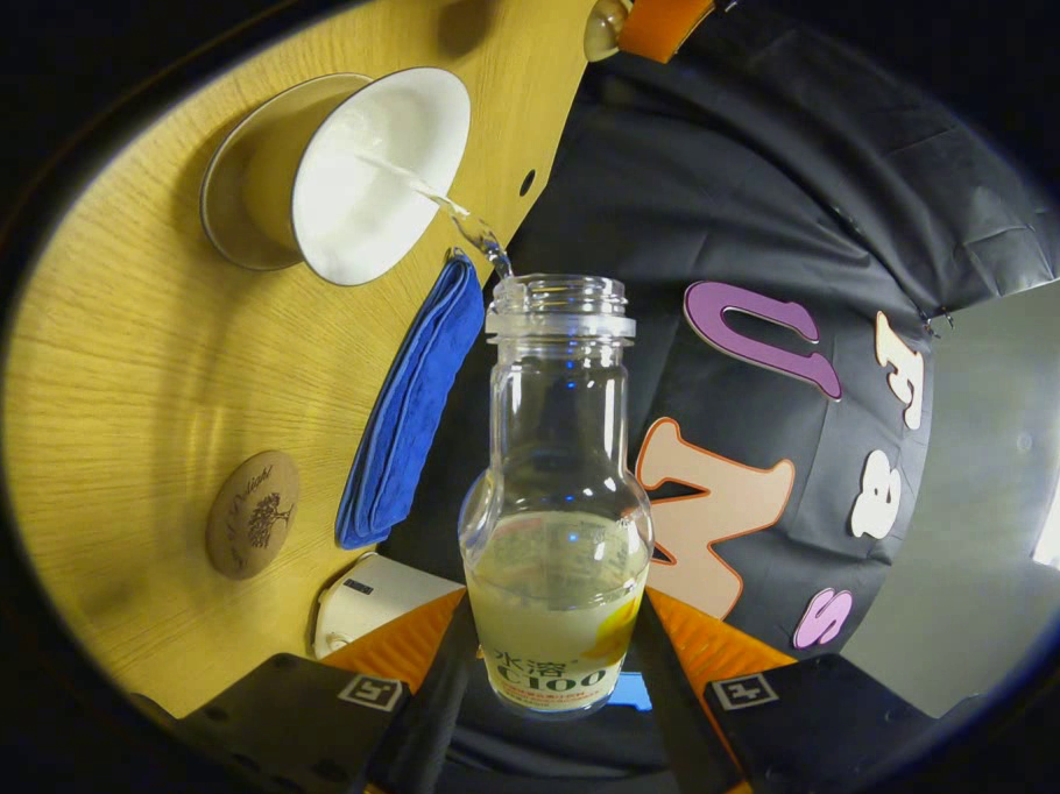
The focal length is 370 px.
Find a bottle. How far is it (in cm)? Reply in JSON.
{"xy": [556, 514], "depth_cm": 9.6}
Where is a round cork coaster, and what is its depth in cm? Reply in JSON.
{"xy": [251, 519], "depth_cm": 16.6}
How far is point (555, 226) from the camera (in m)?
0.595
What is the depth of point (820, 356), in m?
0.624
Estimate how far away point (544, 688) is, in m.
0.105
